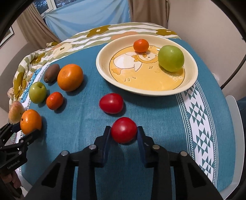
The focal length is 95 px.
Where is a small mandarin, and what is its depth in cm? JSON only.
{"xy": [140, 45], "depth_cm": 17.6}
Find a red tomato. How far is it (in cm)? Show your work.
Pixel: (123, 131)
Endpoints: (112, 138), (135, 123)
Size in pixels = √((135 - 112)² + (138 - 123)²) = 27 px
Actual size ≈ 3.2 cm
Distance = focal length · actual size / size in pixels = 95 · 3.2 / 27 = 11.3 cm
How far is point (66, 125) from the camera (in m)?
0.142
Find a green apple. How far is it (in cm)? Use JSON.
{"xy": [170, 58], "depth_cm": 13.2}
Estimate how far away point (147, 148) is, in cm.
7.4
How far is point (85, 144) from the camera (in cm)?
12.5
